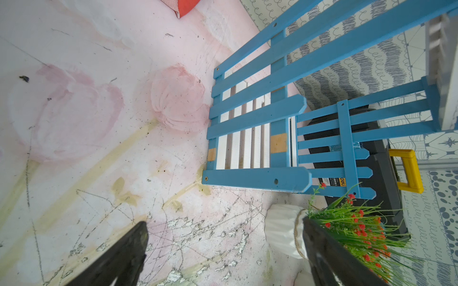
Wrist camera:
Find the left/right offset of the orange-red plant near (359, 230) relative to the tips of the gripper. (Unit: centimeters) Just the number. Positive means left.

-21.2

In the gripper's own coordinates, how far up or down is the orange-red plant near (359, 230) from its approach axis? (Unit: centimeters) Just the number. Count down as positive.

14.9

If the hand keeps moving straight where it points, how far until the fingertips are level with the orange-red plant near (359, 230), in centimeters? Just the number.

10.3

